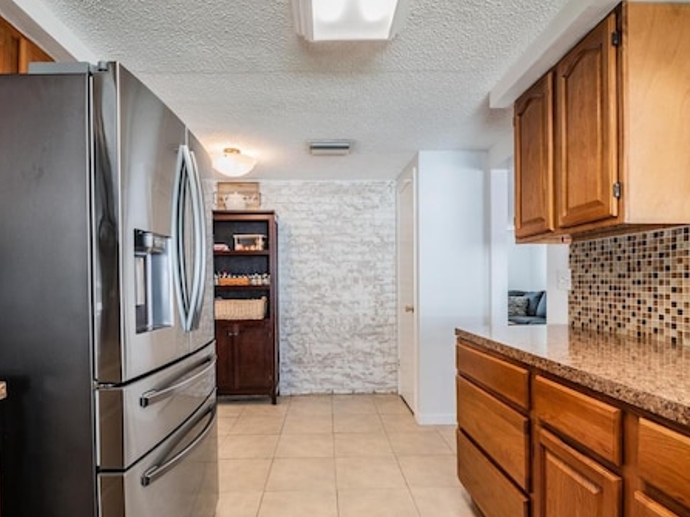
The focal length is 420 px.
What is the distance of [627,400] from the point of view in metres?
1.00

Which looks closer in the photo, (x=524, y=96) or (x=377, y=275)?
(x=524, y=96)

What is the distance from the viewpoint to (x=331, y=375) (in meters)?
4.40

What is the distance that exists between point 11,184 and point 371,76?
1680mm

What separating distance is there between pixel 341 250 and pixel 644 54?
10.5ft

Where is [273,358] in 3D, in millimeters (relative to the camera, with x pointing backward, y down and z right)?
(-4037, 987, -696)

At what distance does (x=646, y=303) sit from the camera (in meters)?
1.78

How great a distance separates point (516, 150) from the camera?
2.36 meters

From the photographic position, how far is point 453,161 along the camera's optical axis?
142 inches

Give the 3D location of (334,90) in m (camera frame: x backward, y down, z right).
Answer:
(-2.41, -0.93, -0.06)

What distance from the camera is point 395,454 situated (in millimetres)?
2817

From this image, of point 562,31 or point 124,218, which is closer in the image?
point 124,218

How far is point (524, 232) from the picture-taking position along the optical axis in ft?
7.51

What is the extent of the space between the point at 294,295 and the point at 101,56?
2.83 metres

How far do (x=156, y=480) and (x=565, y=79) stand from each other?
224cm

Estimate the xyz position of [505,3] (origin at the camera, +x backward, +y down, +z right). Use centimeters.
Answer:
(-172, -98, 62)

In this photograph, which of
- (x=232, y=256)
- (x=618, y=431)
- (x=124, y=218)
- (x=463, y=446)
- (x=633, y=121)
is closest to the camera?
(x=618, y=431)

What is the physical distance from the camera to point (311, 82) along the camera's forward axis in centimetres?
232

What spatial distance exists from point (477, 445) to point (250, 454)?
5.33ft

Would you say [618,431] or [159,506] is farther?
[159,506]

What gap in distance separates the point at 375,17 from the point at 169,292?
1.35 m

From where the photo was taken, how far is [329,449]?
9.53ft

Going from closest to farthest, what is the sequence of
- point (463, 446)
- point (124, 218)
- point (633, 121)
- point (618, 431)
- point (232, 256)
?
point (618, 431), point (124, 218), point (633, 121), point (463, 446), point (232, 256)
